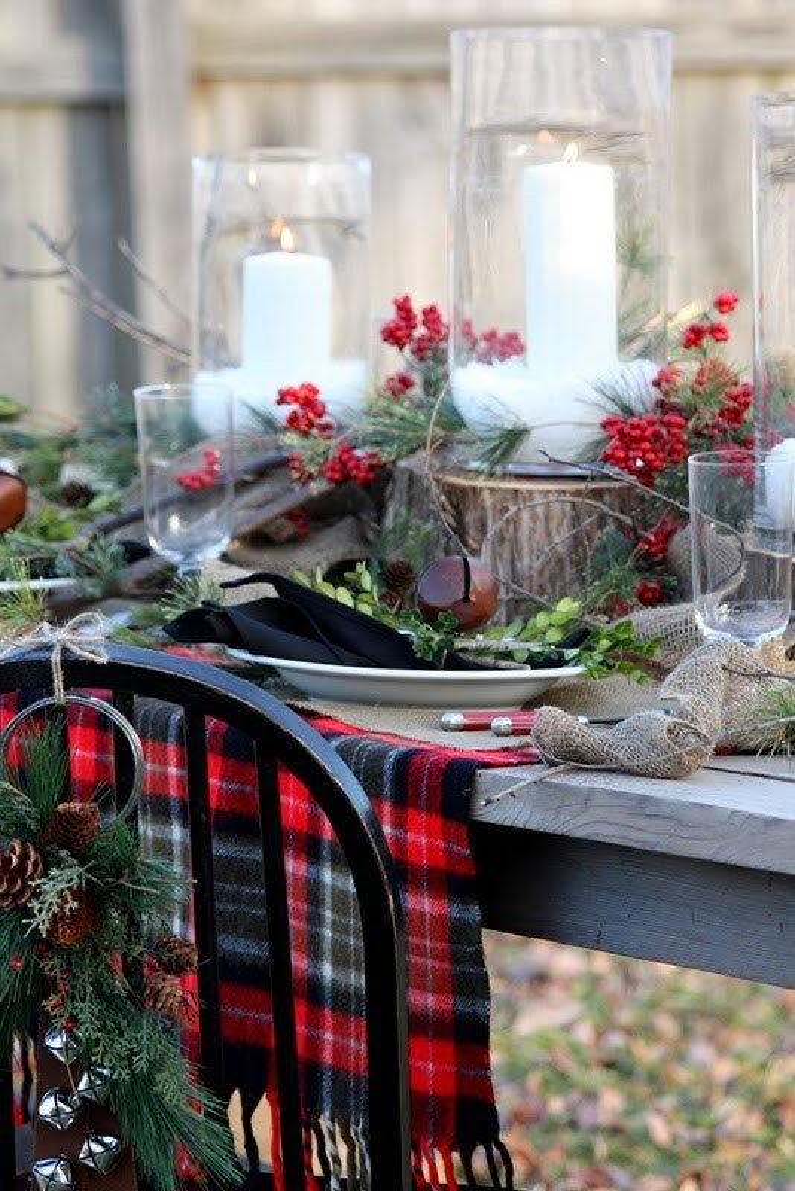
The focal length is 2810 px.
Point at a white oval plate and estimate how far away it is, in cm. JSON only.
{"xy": [414, 682], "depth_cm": 209.2}
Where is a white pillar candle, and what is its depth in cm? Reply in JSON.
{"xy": [569, 268], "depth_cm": 240.1}
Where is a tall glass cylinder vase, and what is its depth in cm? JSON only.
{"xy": [557, 230], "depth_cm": 240.1}
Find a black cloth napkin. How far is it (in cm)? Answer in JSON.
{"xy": [308, 630], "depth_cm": 215.9}
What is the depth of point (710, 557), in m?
2.076
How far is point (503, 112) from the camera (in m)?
2.502
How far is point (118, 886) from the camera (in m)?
1.798
